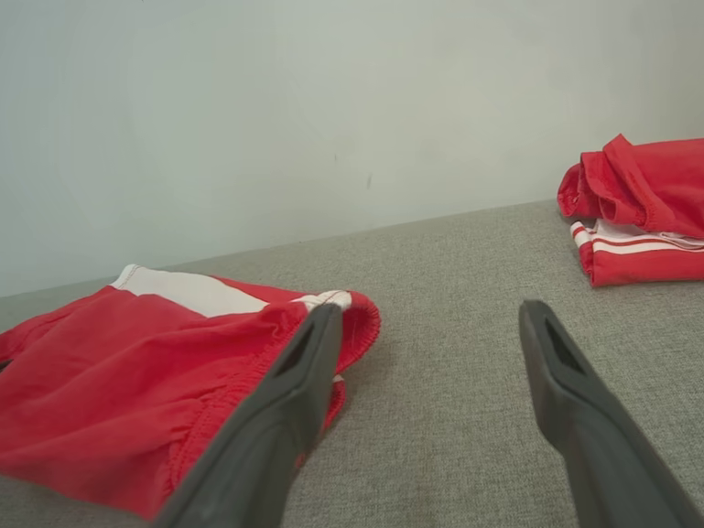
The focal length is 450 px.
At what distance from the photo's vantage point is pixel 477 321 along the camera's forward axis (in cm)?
24.9

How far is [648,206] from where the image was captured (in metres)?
0.25

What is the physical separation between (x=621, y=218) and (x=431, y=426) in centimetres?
17.0

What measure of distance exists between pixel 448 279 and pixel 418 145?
273 mm

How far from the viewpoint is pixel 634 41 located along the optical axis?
425mm

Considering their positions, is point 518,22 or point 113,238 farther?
point 113,238

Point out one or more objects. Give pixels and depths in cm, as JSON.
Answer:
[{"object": "pale wall", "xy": [227, 77], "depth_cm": 52.3}]

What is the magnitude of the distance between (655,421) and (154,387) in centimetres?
22.3

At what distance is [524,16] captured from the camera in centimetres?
43.6

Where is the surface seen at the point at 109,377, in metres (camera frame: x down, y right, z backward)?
(0.052, -0.109, -0.226)

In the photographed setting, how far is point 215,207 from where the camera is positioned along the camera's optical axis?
1.998ft

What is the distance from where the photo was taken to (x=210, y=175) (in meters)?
0.59

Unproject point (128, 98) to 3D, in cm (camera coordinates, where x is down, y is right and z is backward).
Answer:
(-18.6, -24.7, -55.6)

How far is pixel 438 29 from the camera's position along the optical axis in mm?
459

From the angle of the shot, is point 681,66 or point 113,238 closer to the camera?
point 681,66

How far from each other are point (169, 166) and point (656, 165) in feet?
1.74

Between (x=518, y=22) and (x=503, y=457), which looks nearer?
(x=503, y=457)

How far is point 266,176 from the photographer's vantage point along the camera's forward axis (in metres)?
0.58
